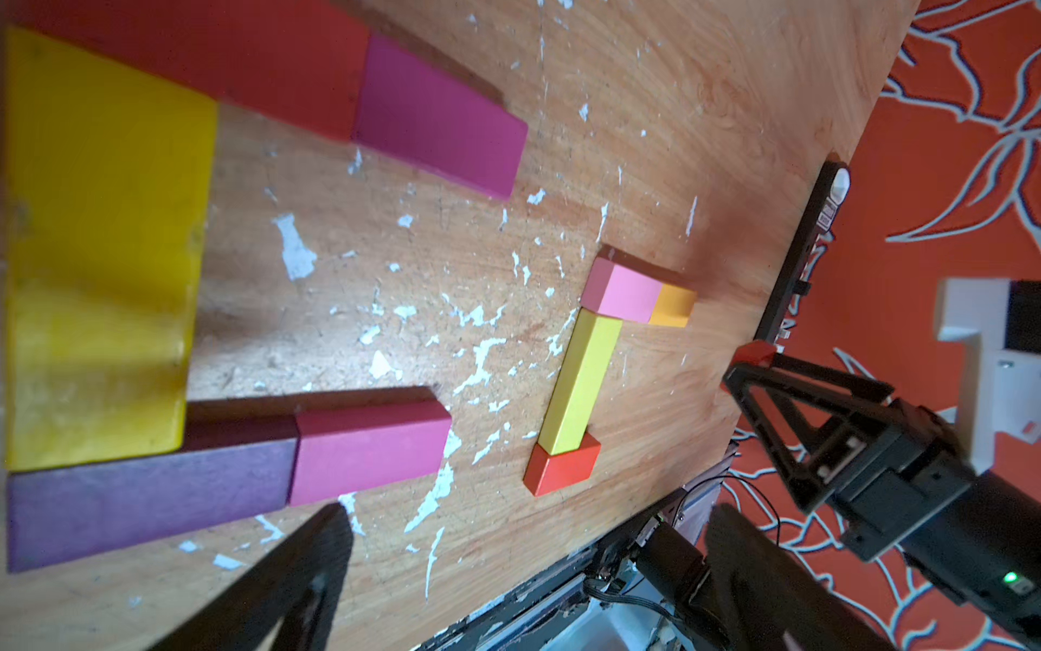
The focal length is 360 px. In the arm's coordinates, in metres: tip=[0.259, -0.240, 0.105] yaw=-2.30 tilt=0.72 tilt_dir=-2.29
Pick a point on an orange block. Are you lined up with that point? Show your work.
Orange block: at (558, 471)
Where the gripper would land, going straight down: (392, 369)
Gap right in the image ≈ 0.089 m
Gap up in the image ≈ -0.107 m
Image right, in the arm's axes = (cos(yaw), sin(yaw)) = (cos(-2.30), sin(-2.30)) = (-0.666, -0.746)
Image up, in the arm's axes = (-sin(yaw), cos(yaw)) = (0.746, -0.666)
Move = gap right · image right + gap up · image up = 0.089 · (-0.666, -0.746) + (-0.107) · (0.746, -0.666) = (-0.139, 0.005) m
Goal = tip + move = (0.259, -0.240) + (-0.139, 0.005) = (0.120, -0.235) m
Distance to move = √((-0.139)² + 0.005²) = 0.139 m
Lined up (within 0.02 m)? 0.139 ≥ 0.02, so no
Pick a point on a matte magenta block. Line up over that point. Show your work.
Matte magenta block: at (619, 294)
Where the gripper would land, going straight down: (392, 369)
Gap right in the image ≈ 0.132 m
Gap up in the image ≈ 0.001 m
Image right, in the arm's axes = (cos(yaw), sin(yaw)) = (cos(-2.30), sin(-2.30)) = (-0.666, -0.746)
Image up, in the arm's axes = (-sin(yaw), cos(yaw)) = (0.746, -0.666)
Move = gap right · image right + gap up · image up = 0.132 · (-0.666, -0.746) + 0.001 · (0.746, -0.666) = (-0.087, -0.099) m
Goal = tip + move = (0.259, -0.240) + (-0.087, -0.099) = (0.172, -0.339) m
Distance to move = √((-0.087)² + (-0.099)²) = 0.132 m
Lined up before the move (within 0.02 m)? 0.132 ≥ 0.02, so no
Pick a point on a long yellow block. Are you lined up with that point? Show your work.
Long yellow block: at (110, 134)
Where the gripper would land, going straight down: (392, 369)
Gap right in the image ≈ -0.053 m
Gap up in the image ≈ 0.086 m
Image right, in the arm's axes = (cos(yaw), sin(yaw)) = (cos(-2.30), sin(-2.30)) = (-0.666, -0.746)
Image up, in the arm's axes = (-sin(yaw), cos(yaw)) = (0.746, -0.666)
Move = gap right · image right + gap up · image up = -0.053 · (-0.666, -0.746) + 0.086 · (0.746, -0.666) = (0.099, -0.018) m
Goal = tip + move = (0.259, -0.240) + (0.099, -0.018) = (0.358, -0.258) m
Distance to move = √(0.099² + (-0.018)²) = 0.101 m
Lined up (within 0.02 m)? 0.101 ≥ 0.02, so no
